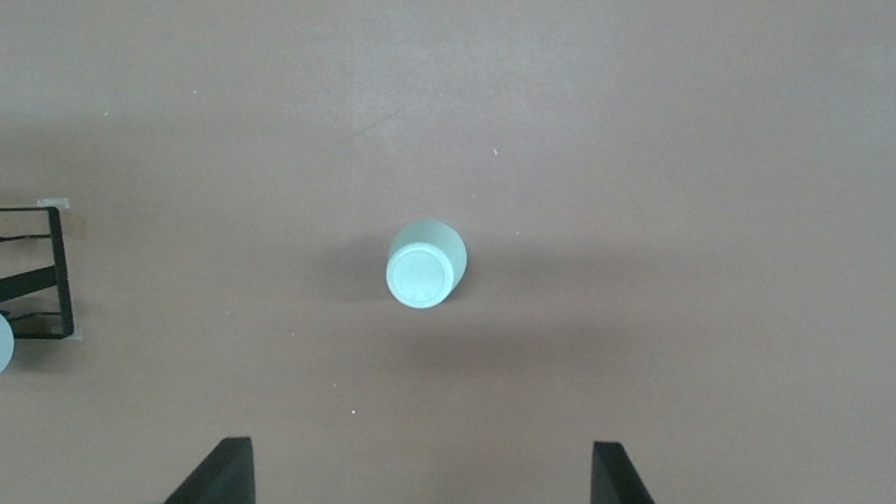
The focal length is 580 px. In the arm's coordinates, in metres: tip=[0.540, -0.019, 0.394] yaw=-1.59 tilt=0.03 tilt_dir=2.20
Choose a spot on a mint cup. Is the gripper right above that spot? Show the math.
Mint cup: at (425, 265)
Where the gripper would land: (461, 257)
Error right in the image ≈ -0.028 m
Error up in the image ≈ 0.002 m
Image right, in the arm's axes = (cos(yaw), sin(yaw)) = (cos(-1.59), sin(-1.59)) = (-0.019, -1.000)
Image up, in the arm's axes = (-sin(yaw), cos(yaw)) = (1.000, -0.019)
Move = error right * image right + error up * image up = -0.028 * (-0.019, -1.000) + 0.002 * (1.000, -0.019) = (0.003, 0.028) m
Target = tip + move = (0.540, -0.019) + (0.003, 0.028) = (0.543, 0.009) m
Length of the move = sqrt(0.003^2 + 0.028^2) = 0.028 m
Lined up (within 0.02 m)? 0.028 >= 0.02, so no
